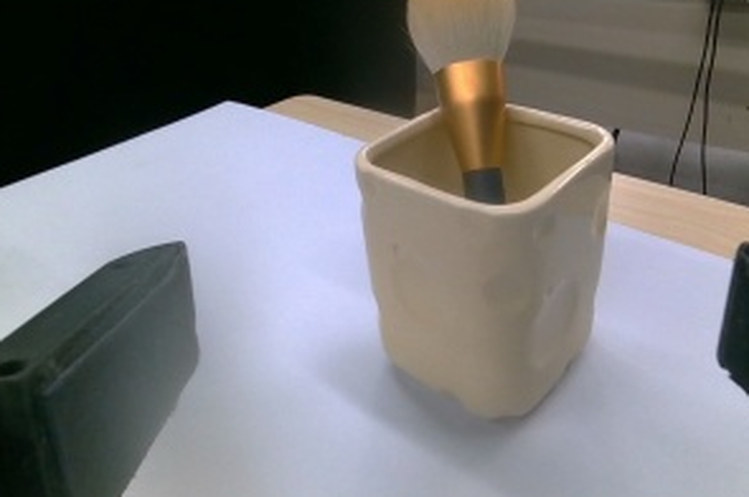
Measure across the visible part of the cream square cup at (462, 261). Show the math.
True size ~ 9.4 cm
Edge pixels: (369, 261), (600, 261)
Apparent size = 600 - 369 = 231 px
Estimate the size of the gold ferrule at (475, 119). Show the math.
True size ~ 4.5 cm
Edge pixels: (466, 61), (484, 168)
Apparent size = sqrt((484 - 466)**2 + (168 - 61)**2) = 109 px
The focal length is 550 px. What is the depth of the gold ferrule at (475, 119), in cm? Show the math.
Depth = focal length * true size / apparent size = 550 * 4.5 / 109 = 22.7 cm
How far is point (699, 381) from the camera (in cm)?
24.2
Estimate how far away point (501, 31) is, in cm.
22.8
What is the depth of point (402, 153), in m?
0.234
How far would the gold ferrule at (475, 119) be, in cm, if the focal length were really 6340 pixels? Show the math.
Depth = focal length * true size / apparent size = 6340 * 4.5 / 109 = 261.7 cm
